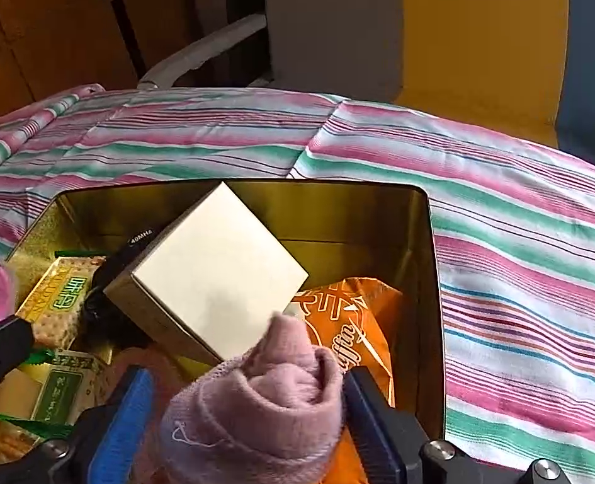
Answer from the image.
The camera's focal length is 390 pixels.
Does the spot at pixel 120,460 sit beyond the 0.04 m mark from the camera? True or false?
True
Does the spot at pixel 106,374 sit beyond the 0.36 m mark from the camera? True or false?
False
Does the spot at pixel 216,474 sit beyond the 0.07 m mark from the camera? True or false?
True
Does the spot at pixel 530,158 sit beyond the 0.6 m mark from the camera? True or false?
False
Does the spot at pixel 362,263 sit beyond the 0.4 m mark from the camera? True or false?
False
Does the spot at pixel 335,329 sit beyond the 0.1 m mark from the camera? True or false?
True
